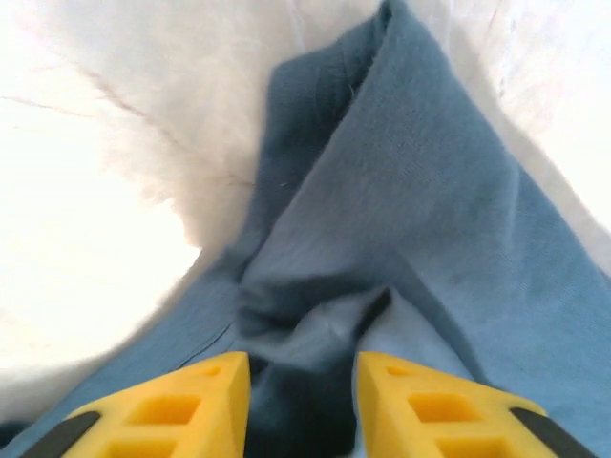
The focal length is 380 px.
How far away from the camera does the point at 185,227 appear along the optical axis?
0.355 feet

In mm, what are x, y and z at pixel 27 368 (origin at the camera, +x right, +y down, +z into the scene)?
(-91, 46, 124)

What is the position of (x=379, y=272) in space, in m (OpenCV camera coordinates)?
(0.022, 0.012, 0.105)

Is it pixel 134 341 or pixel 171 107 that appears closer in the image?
pixel 171 107

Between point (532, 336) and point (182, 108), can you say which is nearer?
point (182, 108)

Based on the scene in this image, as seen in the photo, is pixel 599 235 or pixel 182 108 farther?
pixel 599 235

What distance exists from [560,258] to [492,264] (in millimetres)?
24

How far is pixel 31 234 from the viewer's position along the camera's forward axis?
10.2 cm

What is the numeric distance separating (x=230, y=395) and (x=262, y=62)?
0.247 ft

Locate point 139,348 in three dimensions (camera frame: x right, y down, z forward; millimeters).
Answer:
(-53, 39, 123)

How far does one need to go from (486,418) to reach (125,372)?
0.364 ft

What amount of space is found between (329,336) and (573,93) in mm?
98

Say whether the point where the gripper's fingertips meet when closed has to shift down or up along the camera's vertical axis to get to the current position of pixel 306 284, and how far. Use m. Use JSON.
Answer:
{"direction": "up", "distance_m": 0.020}

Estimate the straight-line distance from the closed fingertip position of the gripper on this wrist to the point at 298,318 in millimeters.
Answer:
21

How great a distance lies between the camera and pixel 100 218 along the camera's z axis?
4.06 inches

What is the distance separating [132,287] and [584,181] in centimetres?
14.9

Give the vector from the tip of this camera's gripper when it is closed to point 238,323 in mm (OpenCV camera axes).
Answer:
(-20, -7, 21)

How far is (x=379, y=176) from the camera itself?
90 millimetres

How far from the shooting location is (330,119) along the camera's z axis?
9.7 centimetres

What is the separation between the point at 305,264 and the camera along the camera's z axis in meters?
0.102

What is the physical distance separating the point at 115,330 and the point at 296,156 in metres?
0.082

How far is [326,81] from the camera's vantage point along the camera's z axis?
0.093 metres

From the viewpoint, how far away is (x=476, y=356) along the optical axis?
0.124 m

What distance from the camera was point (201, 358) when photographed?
11.9cm

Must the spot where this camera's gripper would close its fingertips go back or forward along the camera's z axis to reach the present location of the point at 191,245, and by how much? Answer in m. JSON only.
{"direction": "forward", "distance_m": 0.019}
